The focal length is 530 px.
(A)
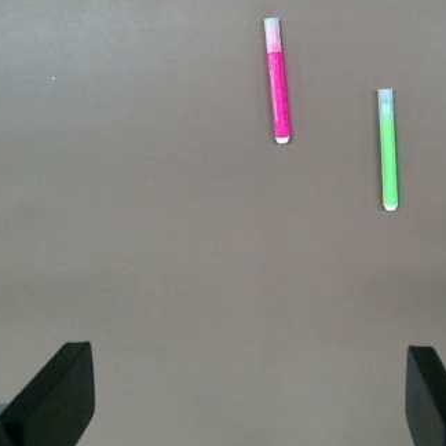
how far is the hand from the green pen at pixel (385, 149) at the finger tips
about 17.3 inches

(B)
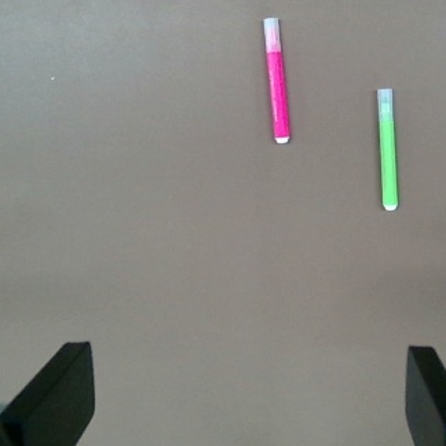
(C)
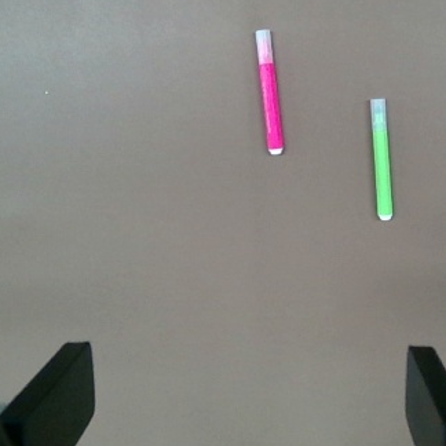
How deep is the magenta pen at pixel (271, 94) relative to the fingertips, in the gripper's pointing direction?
about 16.7 inches

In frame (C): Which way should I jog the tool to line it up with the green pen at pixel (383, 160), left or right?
right

